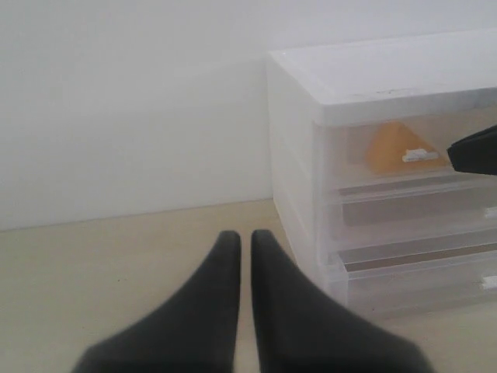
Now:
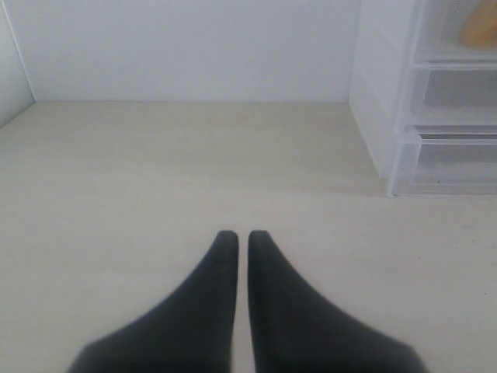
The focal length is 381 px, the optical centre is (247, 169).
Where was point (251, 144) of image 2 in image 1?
[170, 274]
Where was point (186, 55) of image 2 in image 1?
[89, 174]
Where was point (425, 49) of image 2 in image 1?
[332, 181]
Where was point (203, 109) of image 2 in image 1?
[115, 228]
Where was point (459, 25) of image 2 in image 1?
[363, 152]
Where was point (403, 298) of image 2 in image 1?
out of view
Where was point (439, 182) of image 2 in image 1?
[373, 308]
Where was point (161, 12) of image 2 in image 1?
[53, 134]
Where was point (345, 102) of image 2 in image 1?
[270, 200]
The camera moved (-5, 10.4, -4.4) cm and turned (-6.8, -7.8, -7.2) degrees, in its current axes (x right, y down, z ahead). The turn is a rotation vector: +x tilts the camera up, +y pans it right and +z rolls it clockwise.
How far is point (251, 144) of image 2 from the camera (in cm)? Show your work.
Same point in image 1: (170, 274)
Lens distortion: small
Without the rotation = (170, 274) rotated by (6.8, 7.8, 7.2) degrees = (215, 218)
Shift in y = 218 - 144 = 74 px
Pixels from centre = 218 - 169 = 49 px
Depth = (focal length × move down - pixels from centre × move ahead) / shift = (381 × 10.4 - 49 × (-4.4)) / 74 = (3962.4 - (-215.6)) / 74 = 4178 / 74 = 56.5 cm
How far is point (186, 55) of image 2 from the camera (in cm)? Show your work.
Same point in image 1: (89, 174)
Lens distortion: small
Without the rotation = (89, 174) rotated by (6.8, 7.8, 7.2) degrees = (149, 113)
Shift in y = 113 - 55 = 58 px
Pixels from centre = 113 - 169 = -56 px
Depth = (focal length × move down - pixels from centre × move ahead) / shift = (381 × 10.4 - (-56) × (-4.4)) / 58 = (3962.4 - 246.4) / 58 = 3716 / 58 = 64.1 cm
